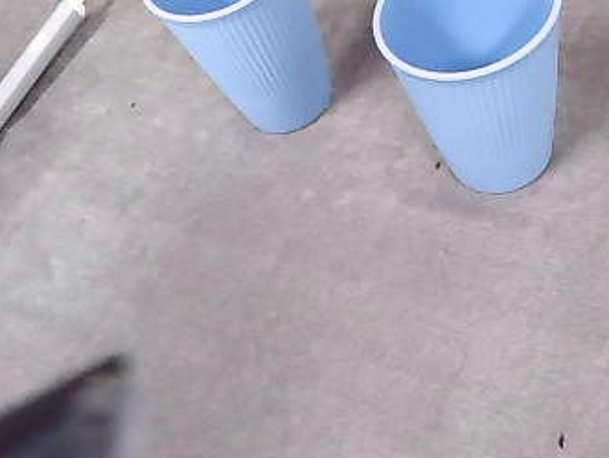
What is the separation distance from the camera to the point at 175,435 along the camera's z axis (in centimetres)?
41.7

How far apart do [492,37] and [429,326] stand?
148 mm

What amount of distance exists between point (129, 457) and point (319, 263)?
0.435 ft

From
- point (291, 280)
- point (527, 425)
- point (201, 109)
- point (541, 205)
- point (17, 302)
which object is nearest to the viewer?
point (527, 425)

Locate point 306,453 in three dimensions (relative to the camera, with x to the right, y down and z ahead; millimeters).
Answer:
(1, 104, 388)

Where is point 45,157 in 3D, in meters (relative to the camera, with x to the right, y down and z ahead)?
(-0.165, -0.046, 0.555)

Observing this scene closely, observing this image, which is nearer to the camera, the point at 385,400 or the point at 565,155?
the point at 385,400

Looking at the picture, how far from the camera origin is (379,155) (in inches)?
18.31

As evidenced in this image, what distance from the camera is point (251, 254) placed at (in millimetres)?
459

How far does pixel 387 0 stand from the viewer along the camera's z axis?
36.9cm

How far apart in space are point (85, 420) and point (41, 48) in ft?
1.700

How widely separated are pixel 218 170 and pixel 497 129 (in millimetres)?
191

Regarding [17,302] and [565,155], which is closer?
[565,155]

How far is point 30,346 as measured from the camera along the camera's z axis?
477 mm

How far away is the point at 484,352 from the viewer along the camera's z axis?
38.3 centimetres

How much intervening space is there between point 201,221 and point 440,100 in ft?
0.600

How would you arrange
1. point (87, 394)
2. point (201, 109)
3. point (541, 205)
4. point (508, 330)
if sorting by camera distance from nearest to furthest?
point (87, 394), point (508, 330), point (541, 205), point (201, 109)

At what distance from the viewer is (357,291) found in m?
0.424

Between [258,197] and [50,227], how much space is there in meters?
0.133

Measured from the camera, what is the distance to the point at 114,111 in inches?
21.92

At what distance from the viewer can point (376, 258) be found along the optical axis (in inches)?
16.96

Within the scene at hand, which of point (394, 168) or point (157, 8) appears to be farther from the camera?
point (394, 168)

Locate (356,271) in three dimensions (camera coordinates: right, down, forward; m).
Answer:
(0.027, 0.022, 0.431)
